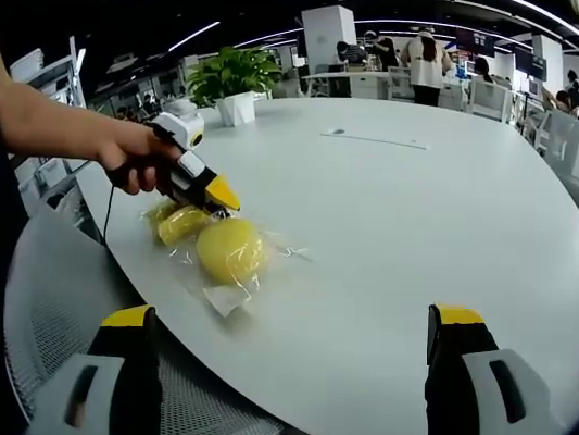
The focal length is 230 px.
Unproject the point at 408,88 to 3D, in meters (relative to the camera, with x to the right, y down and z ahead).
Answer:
(1.587, -1.698, 2.386)

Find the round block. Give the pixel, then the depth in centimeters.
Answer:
[228,251], 23.3 centimeters

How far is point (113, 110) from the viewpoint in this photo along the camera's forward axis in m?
4.147

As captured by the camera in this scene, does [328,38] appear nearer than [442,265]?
No

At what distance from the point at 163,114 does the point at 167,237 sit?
0.182 m

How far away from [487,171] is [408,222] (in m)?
0.287

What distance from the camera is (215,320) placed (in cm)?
21.3

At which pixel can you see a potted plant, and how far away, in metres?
(231, 77), 0.686 metres

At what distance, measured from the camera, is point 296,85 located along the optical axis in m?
4.954

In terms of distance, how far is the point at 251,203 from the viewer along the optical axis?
374mm

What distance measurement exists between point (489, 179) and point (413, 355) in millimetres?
388

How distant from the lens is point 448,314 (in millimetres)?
80

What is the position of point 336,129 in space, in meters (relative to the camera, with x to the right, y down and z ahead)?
(0.134, -0.252, 0.617)

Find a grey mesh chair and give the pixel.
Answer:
(47, 278)

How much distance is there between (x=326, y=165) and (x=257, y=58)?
1.951 feet

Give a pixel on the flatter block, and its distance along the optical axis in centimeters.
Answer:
(177, 224), 32.1 centimeters

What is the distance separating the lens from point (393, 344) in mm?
165

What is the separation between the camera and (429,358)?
0.073 metres

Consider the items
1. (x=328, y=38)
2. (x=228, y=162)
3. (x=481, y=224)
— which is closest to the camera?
(x=481, y=224)

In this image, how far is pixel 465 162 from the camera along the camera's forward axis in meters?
0.384

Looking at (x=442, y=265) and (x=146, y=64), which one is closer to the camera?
(x=442, y=265)
